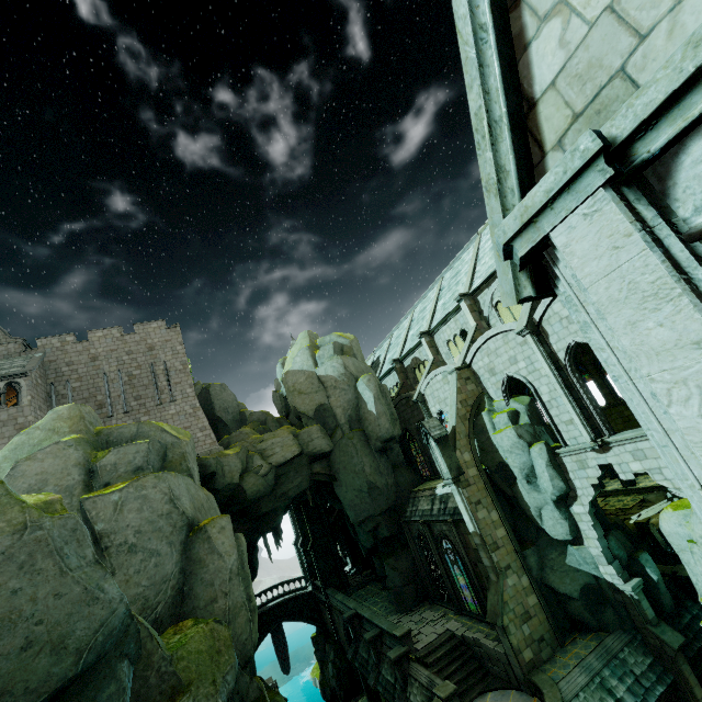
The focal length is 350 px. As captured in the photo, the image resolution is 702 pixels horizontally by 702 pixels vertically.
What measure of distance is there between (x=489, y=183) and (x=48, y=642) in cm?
1051

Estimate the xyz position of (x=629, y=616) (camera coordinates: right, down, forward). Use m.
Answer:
(13.48, 12.89, 17.02)

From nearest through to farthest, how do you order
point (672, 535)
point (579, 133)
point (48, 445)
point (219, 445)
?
point (579, 133), point (672, 535), point (48, 445), point (219, 445)

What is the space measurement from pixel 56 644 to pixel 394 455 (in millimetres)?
23827

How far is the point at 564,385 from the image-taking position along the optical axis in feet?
55.7

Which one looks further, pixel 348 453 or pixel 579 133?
pixel 348 453

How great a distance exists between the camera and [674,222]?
5.78ft

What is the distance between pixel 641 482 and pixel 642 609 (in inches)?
766

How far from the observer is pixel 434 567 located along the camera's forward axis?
24828 millimetres

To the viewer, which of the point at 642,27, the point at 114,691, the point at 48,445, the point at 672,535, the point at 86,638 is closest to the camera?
the point at 642,27

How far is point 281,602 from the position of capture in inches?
1559

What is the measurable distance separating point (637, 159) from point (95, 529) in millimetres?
17225

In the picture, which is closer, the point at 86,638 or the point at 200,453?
the point at 86,638

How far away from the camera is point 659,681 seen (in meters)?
15.2

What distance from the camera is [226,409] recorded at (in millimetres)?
37719

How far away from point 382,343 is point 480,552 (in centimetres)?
3172

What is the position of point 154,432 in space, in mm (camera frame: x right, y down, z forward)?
(-9764, 4052, 17406)

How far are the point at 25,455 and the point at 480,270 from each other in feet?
92.1

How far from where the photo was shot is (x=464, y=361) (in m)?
23.2

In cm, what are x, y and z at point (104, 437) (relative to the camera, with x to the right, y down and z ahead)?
(-1158, 405, 1650)

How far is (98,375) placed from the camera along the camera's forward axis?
26.7 metres

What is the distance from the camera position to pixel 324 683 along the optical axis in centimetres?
3444

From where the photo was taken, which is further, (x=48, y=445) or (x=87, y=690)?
(x=48, y=445)
